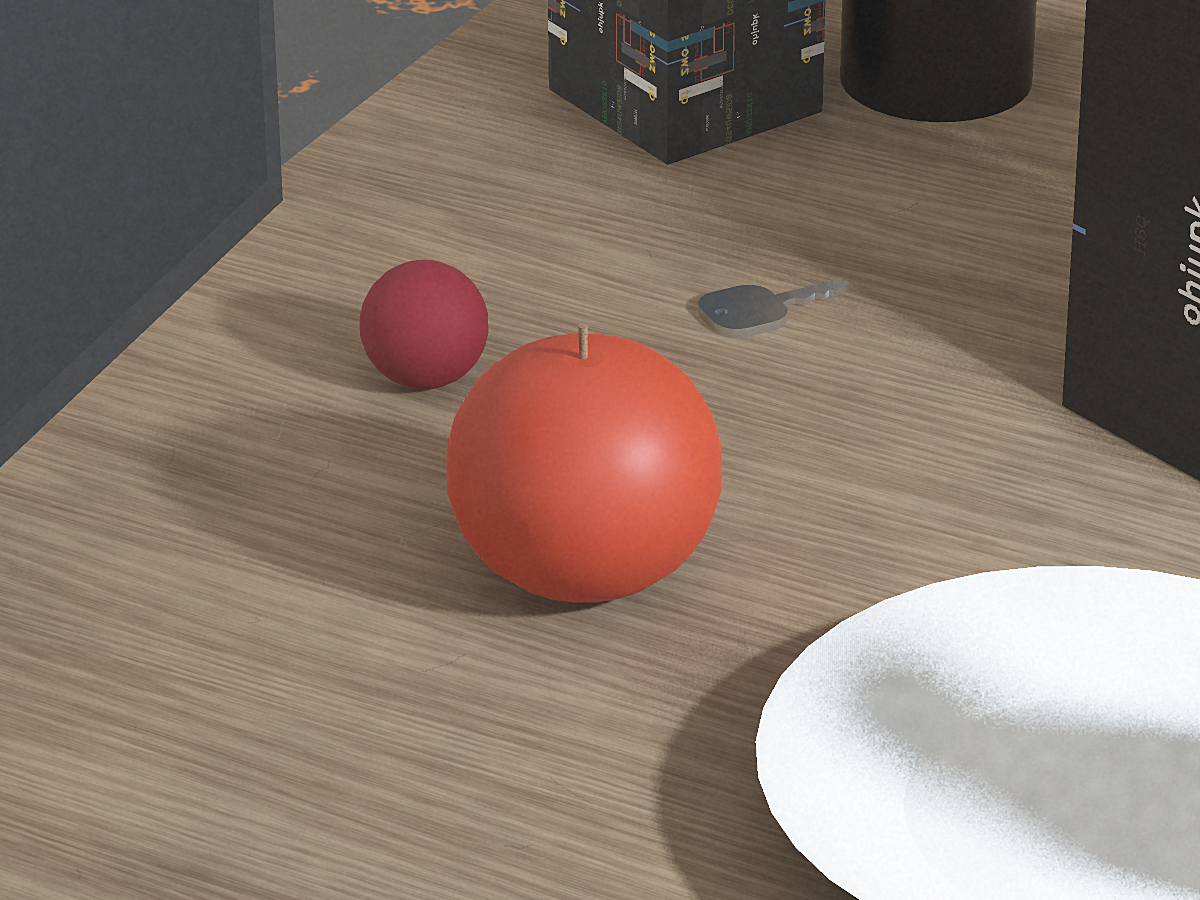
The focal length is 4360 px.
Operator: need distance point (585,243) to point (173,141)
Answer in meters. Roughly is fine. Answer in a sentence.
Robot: It's about 0.3m.
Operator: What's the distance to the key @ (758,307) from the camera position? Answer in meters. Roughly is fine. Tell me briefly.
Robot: 1.4m or so.
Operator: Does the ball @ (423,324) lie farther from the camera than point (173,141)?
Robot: Yes.
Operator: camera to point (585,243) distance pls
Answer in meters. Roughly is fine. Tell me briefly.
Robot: Maybe 1.4m.
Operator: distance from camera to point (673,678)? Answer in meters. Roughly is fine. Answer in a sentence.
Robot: It's about 1.2m away.
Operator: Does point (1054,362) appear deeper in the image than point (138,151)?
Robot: Yes.
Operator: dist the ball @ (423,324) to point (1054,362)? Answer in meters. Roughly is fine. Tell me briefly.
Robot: ~0.2m
